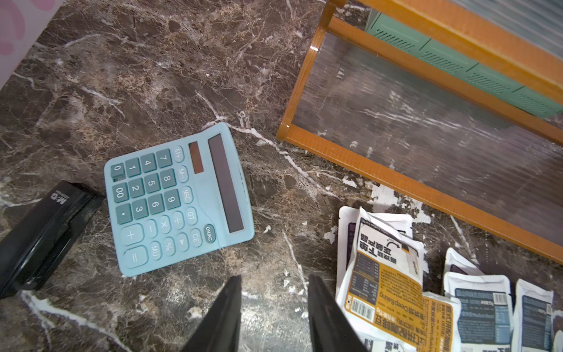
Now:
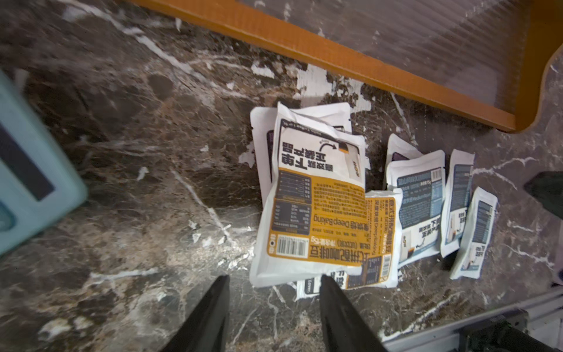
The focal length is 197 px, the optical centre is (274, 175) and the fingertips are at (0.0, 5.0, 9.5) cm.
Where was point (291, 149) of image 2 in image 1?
[366, 239]
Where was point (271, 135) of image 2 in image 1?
[352, 226]
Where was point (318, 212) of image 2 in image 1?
[383, 291]
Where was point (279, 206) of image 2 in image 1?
[356, 277]
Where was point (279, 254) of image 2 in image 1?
[353, 312]
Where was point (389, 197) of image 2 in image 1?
[446, 303]
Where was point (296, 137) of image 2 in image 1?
[370, 232]
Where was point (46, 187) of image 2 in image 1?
[239, 227]
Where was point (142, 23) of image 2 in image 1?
[289, 149]
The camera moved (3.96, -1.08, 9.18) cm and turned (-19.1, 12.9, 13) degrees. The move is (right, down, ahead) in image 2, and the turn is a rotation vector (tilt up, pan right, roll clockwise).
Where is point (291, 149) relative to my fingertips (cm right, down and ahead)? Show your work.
Same point in image 1: (366, 239)
Lens distortion: small
Corrected for the turn = (366, 239) rotated by (19.1, -12.9, -13) degrees = (318, 154)
Shift in x = 318 - 291 = 27 px
Pixels from centre = 318 - 274 = 44 px
Depth = (focal length * move right - pixels from centre * move ahead) / shift = (197 * 3.96 - 44 * 9.18) / 27 = (780.12 - 403.92) / 27 = 376.2 / 27 = 13.9 cm
Right of the camera = (x - centre x) * depth / focal length = (291 - 274) * 13.9 / 197 = 1.2 cm
Down from the camera = (y - centre y) * depth / focal length = (149 - 175) * 13.9 / 197 = -1.8 cm
From the fingertips = (right, down, depth) - fingertips = (1.2, -1.8, 13.9) - (0.0, 5.0, 9.5) = (1.2, -6.8, 4.4) cm
Between the fingers? no
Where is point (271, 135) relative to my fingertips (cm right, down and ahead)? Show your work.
Same point in image 1: (352, 226)
Lens distortion: small
Corrected for the turn = (352, 226) rotated by (19.1, -12.9, -13) degrees = (305, 146)
Shift in x = 305 - 271 = 34 px
Pixels from centre = 305 - 274 = 31 px
Depth = (focal length * move right - pixels from centre * move ahead) / shift = (197 * 3.96 - 31 * 9.18) / 34 = (780.12 - 284.58) / 34 = 495.54 / 34 = 14.6 cm
Right of the camera ≈ -0.2 cm
Down from the camera ≈ -2.8 cm
From the fingertips = (right, down, depth) - fingertips = (-0.2, -2.8, 14.6) - (0.0, 5.0, 9.5) = (-0.2, -7.8, 5.1) cm
Between the fingers? no
